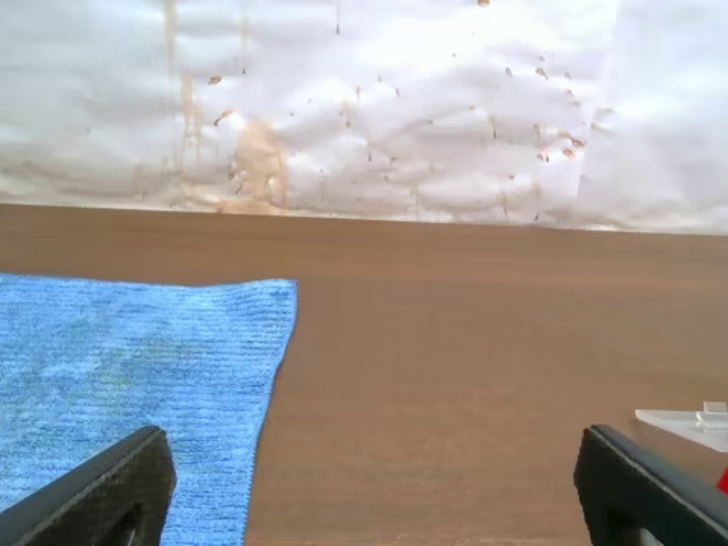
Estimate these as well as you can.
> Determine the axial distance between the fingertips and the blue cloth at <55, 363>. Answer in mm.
about 206 millimeters
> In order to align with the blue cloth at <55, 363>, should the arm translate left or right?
left
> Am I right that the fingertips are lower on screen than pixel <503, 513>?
no
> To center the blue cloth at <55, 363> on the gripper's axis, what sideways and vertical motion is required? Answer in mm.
240 millimeters to the left, then 145 millimeters down
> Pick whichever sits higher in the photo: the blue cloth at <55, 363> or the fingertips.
the blue cloth at <55, 363>
